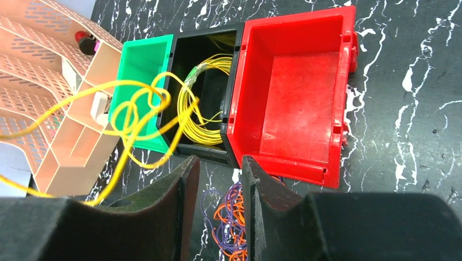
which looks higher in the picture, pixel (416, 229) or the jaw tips The jaw tips are higher in the picture.
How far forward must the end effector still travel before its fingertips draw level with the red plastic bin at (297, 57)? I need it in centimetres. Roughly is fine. 20 centimetres along the approach axis.
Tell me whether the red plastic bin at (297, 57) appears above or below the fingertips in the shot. The red plastic bin at (297, 57) appears above the fingertips in the shot.
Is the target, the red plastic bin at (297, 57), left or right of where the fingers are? Right!
